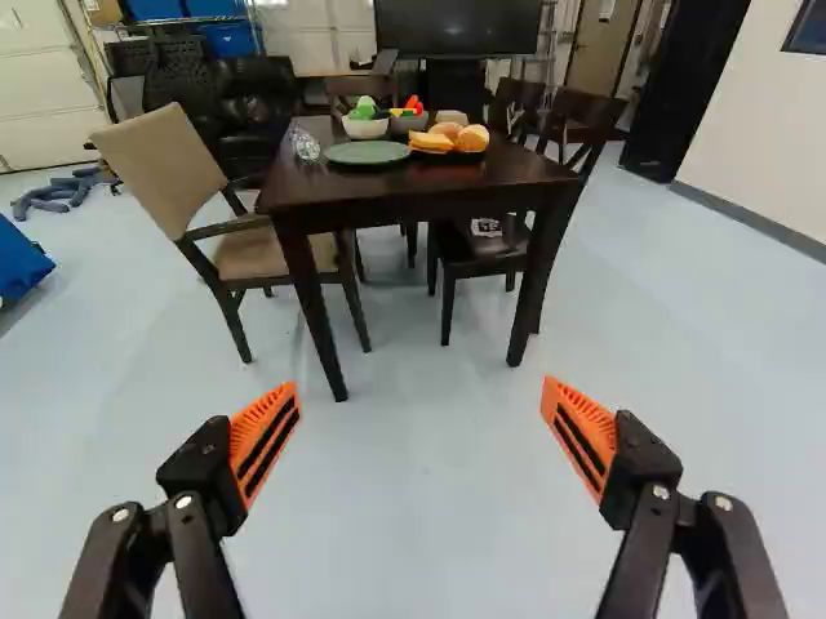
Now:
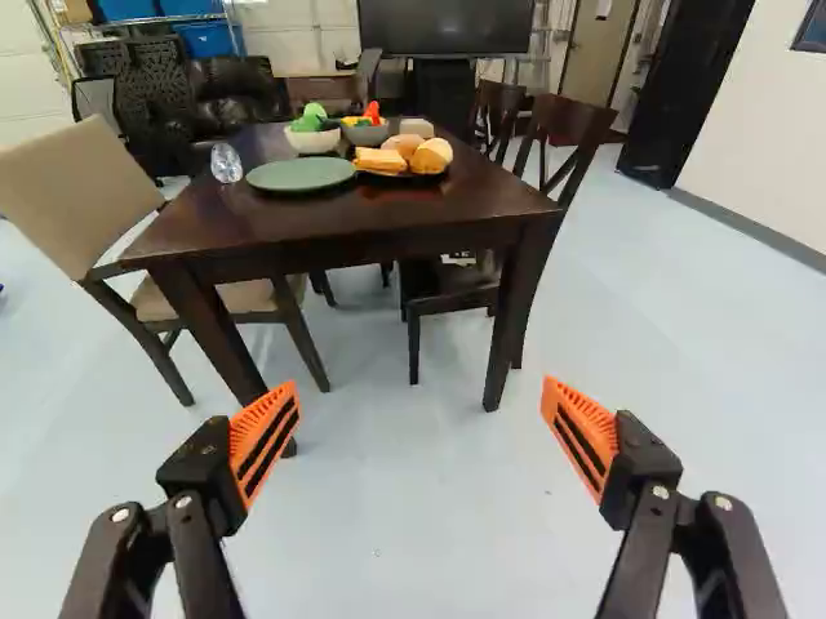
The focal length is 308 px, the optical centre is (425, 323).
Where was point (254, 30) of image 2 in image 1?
[274, 31]
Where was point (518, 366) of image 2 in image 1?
[536, 332]
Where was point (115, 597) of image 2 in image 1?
on the gripper
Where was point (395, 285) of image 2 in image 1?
[421, 264]
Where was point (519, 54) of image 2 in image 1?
[527, 55]
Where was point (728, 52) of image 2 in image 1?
[724, 52]
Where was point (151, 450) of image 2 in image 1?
[221, 396]
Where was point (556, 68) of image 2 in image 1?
[560, 69]
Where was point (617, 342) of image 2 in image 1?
[623, 313]
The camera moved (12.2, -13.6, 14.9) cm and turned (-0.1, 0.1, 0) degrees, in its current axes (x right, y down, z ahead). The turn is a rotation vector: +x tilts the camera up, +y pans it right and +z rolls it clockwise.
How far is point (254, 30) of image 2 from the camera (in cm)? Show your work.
Same point in image 1: (274, 31)
Lens distortion: too large to triangulate
Estimated depth ~ 305.4 cm
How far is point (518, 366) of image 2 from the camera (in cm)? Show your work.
Same point in image 1: (536, 332)
Lens distortion: small
Without the rotation = (536, 332) rotated by (0.1, -0.1, 0) degrees = (535, 331)
Shift in y = 331 - 366 = -35 px
Pixels from centre = 331 - 323 = 8 px
Depth = (focal length * move down - pixels from centre * move ahead) / shift = (308 * (-13.6) - 8 * 14.9) / (-35) = (-4188.8 - 119.2) / (-35) = -4308 / (-35) = 123.1 cm
